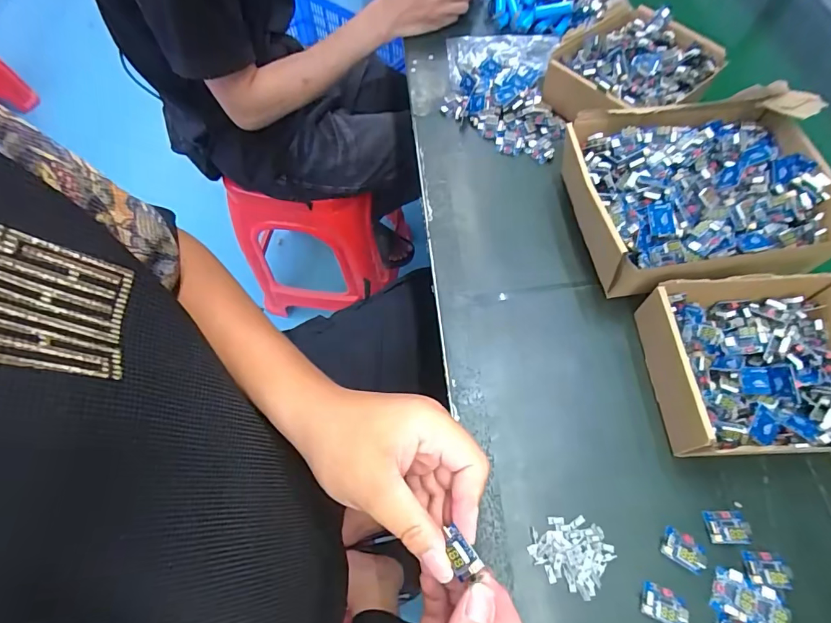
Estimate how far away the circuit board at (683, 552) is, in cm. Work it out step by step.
Opposite edges: (661, 538), (706, 565)
Real size ≈ 3.9 cm
Apparent size = sqrt((706 - 661)^2 + (565 - 538)^2) = 52 px
Focal length ≈ 430 px
Depth = focal length * real size / apparent size = 430 * 3.9 / 52 = 32.2 cm
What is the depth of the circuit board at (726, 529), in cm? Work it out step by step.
Opposite edges: (705, 527), (750, 528)
Real size ≈ 3.4 cm
Apparent size = sqrt((750 - 705)^2 + (528 - 527)^2) = 45 px
Depth = focal length * real size / apparent size = 430 * 3.4 / 45 = 32.5 cm
